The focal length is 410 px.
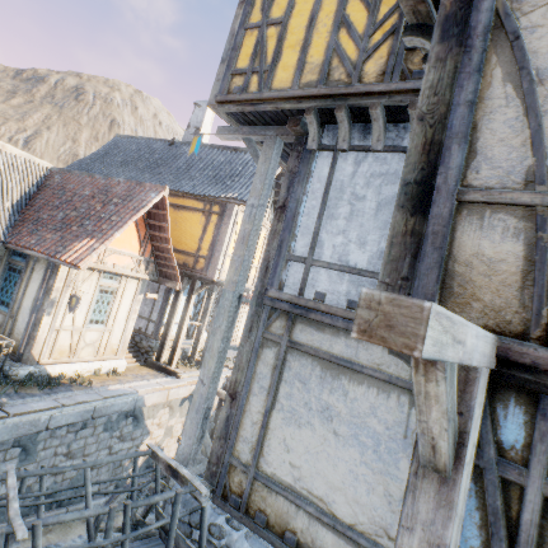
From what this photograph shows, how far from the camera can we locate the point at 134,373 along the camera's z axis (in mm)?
14732

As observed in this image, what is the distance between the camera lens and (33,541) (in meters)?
3.63

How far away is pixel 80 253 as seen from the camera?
1049 cm

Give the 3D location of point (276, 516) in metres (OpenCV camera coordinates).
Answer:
(-0.01, 3.08, 5.74)

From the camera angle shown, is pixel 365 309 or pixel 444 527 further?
pixel 444 527

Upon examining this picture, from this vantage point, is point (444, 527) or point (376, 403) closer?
point (444, 527)

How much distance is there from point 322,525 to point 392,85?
5.57 metres

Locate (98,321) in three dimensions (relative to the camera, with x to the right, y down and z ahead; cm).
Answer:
(-569, 146, 1292)

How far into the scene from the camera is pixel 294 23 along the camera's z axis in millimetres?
6256

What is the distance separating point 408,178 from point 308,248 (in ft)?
9.82

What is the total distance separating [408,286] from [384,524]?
340 cm

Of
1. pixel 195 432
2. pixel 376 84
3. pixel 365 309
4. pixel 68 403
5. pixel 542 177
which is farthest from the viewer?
pixel 68 403

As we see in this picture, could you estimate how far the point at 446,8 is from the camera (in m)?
3.28

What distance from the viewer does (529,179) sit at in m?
2.78

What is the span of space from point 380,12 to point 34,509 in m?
12.5

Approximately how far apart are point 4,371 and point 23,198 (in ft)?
18.6

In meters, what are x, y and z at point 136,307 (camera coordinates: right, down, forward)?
(-5.00, 1.13, 14.53)

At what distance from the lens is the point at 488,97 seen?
2991mm

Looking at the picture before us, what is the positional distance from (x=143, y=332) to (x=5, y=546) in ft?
40.2

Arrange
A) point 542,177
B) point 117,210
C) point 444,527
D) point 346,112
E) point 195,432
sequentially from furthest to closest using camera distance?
1. point 117,210
2. point 195,432
3. point 346,112
4. point 542,177
5. point 444,527

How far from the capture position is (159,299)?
1666cm

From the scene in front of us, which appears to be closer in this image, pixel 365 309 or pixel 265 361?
pixel 365 309

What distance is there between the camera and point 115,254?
12.5m
